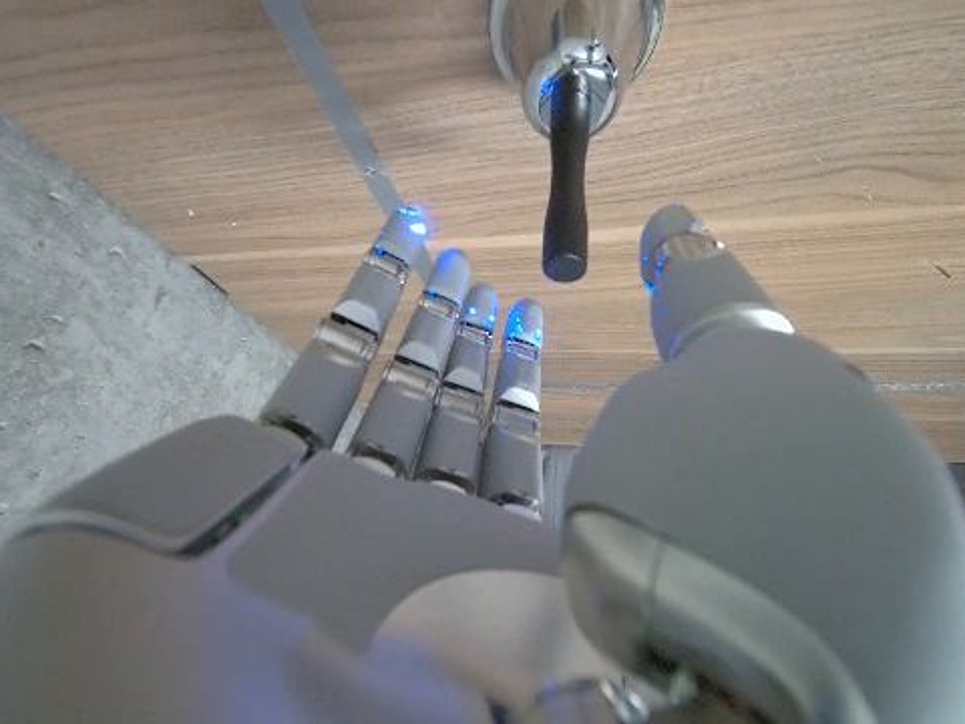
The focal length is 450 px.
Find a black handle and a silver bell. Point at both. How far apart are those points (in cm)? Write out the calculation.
Black handle: pixel (567, 177), depth ~ 15.9 cm
Silver bell: pixel (575, 31), depth ~ 17.2 cm
Offset across the image ~ 5.8 cm
Depth offset = 17.2 - 15.9 = 1.3 cm
Distance = sqrt(offset across the image**2 + depth offset**2) = sqrt(5.8**2 + 1.3**2) = 5.9 cm
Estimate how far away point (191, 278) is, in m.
0.416
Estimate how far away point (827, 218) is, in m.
0.283
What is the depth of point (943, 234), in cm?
28.5
